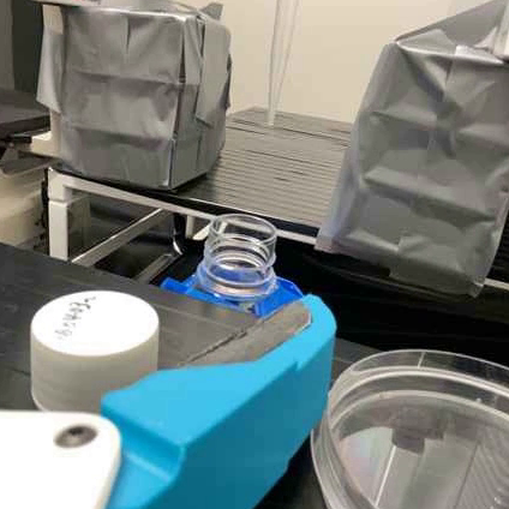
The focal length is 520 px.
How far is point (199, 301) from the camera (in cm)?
23.5
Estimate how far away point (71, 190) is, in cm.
39.7
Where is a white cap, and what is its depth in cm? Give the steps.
Location: (96, 336)
Edges: (31, 351), (157, 351)
Apparent size = 157 - 31 = 126 px
Real size ≈ 3.7 cm
Distance from the camera = focal length × real size / apparent size = 520 × 3.7 / 126 = 15.3 cm
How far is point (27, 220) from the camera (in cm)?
43.0
